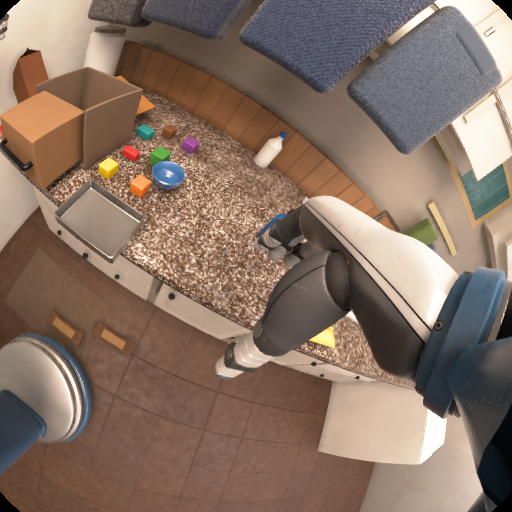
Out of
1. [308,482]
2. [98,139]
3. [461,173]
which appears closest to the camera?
[98,139]

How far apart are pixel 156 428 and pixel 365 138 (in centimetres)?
193.3

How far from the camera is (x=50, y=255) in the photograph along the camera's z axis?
0.91 m

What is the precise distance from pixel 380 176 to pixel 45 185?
130.9 centimetres

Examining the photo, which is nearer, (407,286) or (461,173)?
(407,286)

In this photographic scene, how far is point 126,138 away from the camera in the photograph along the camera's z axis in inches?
20.51

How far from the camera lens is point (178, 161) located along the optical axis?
633mm

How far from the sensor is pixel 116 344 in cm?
94.4

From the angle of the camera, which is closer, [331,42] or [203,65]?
[331,42]

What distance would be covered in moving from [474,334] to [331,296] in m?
0.07

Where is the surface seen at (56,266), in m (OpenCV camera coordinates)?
(-1.283, 0.068, 0.915)

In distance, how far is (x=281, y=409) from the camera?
134.4 centimetres

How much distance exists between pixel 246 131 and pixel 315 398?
6.788 feet

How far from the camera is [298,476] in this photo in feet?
3.50

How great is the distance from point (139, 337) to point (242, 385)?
77.8 centimetres

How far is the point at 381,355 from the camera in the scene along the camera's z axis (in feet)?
0.23

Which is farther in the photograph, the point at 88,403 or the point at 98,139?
the point at 88,403

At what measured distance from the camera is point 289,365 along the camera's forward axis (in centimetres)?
144.5

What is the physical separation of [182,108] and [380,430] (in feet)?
7.99

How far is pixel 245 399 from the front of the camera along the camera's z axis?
1253 millimetres

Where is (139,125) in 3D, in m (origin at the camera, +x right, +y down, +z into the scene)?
(-0.442, -0.495, 0.603)

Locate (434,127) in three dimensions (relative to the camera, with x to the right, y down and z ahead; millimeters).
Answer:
(437, -315, 310)

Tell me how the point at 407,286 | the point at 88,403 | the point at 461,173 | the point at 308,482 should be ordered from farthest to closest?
the point at 308,482, the point at 88,403, the point at 461,173, the point at 407,286
